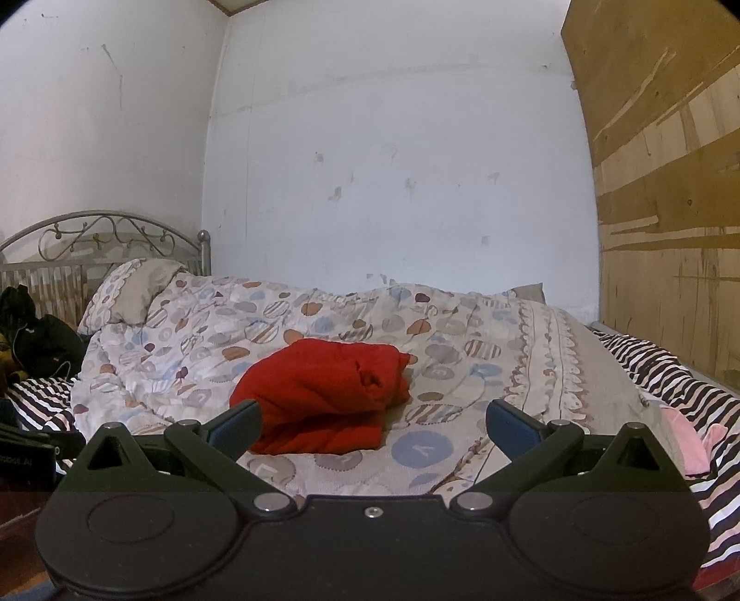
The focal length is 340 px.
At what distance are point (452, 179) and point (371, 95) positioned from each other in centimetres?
67.5

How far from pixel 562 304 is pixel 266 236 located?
1653 mm

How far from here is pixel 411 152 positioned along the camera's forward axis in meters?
1.63

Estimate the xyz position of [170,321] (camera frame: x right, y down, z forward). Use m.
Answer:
(-0.597, 0.008, 0.893)

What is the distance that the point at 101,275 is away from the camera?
1.27 m

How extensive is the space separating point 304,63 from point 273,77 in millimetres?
225

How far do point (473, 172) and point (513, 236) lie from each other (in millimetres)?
378

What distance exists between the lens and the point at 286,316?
898 mm

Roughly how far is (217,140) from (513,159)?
1.83 m

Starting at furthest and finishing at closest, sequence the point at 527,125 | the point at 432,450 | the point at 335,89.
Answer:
1. the point at 335,89
2. the point at 527,125
3. the point at 432,450

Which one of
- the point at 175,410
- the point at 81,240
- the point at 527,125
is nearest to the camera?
the point at 175,410

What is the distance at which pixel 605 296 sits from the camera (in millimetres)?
1384

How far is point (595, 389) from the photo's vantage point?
0.43 m

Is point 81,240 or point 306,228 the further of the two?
point 306,228

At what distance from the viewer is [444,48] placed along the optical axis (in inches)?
58.40

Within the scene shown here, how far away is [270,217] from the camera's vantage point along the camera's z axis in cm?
188.4

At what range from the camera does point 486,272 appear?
1.62 m

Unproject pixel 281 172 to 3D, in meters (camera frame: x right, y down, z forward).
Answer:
(-0.536, -0.845, 1.829)

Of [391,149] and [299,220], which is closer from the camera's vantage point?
[391,149]

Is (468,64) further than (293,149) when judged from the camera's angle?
No

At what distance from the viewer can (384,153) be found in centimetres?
166.8

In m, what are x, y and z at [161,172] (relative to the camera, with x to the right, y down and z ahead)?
(-1.229, -0.844, 1.592)

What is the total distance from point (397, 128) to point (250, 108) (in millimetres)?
998
